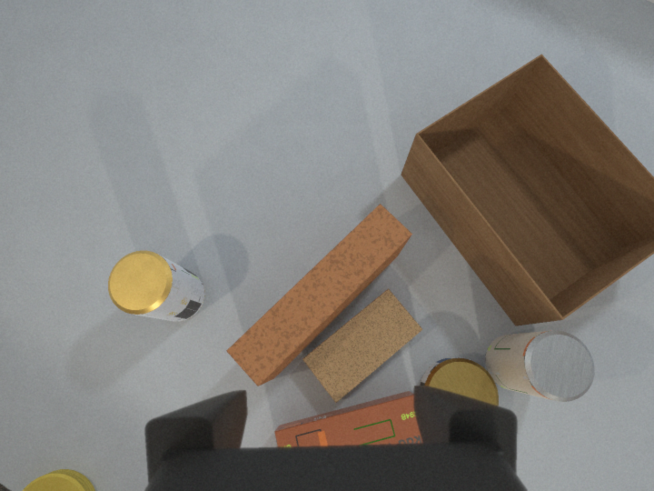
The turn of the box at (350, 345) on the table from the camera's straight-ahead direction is 56°.
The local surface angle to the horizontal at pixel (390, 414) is 0°.
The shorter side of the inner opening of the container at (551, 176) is 17.5 centimeters.
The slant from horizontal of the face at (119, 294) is 0°.
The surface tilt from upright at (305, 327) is 90°.
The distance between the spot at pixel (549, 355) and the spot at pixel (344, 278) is 21.0 centimeters.
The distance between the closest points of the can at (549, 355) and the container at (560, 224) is 1.1 centimeters.
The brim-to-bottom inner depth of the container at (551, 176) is 11.4 centimeters.
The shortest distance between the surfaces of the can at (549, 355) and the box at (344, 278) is 15.5 centimeters.
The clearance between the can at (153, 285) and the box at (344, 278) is 8.1 centimeters.
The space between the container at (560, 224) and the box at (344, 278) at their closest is 7.1 centimeters.
